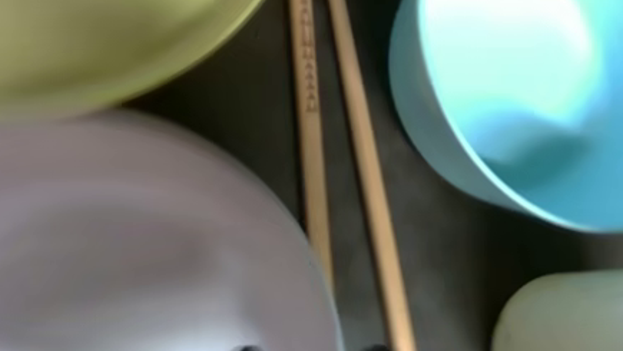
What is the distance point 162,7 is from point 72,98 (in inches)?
1.61

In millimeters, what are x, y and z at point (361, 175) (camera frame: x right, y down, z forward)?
(17, 0, 164)

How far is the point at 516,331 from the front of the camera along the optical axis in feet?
0.52

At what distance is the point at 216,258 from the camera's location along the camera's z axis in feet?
0.46

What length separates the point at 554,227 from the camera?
18.3 cm

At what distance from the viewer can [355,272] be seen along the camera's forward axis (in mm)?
160

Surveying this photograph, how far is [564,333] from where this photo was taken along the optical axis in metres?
0.14

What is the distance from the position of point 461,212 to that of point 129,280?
11.8 cm

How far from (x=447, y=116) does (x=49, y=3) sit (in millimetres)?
123

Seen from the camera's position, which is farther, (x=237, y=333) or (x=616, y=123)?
(x=616, y=123)

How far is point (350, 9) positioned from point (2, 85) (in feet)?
0.38

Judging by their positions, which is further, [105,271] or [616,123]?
[616,123]

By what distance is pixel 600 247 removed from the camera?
18.8cm

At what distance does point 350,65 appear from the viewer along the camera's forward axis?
6.47 inches

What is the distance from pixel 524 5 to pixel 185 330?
17.1cm

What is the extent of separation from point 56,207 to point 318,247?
7.9 centimetres

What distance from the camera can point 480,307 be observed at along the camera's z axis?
17.2 cm

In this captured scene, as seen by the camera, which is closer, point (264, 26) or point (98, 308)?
point (98, 308)

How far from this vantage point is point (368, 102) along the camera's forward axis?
169mm

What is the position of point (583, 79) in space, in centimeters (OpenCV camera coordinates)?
(10.6, -3.7, 18.4)

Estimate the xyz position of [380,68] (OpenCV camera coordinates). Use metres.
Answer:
(0.025, -0.039, 0.172)
